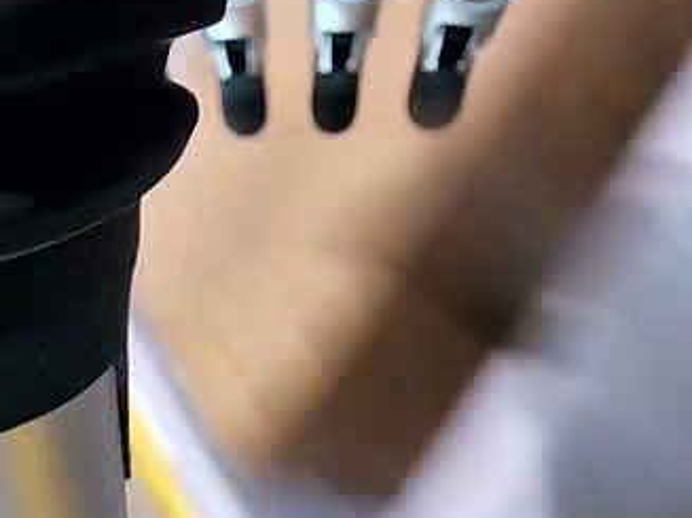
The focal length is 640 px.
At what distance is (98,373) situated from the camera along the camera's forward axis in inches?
3.26

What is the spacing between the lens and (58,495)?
87 millimetres

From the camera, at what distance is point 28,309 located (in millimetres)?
69

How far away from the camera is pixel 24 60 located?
5.0 cm

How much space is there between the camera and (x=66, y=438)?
0.08 m

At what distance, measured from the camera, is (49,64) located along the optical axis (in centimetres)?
5.2

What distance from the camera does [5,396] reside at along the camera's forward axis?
74mm
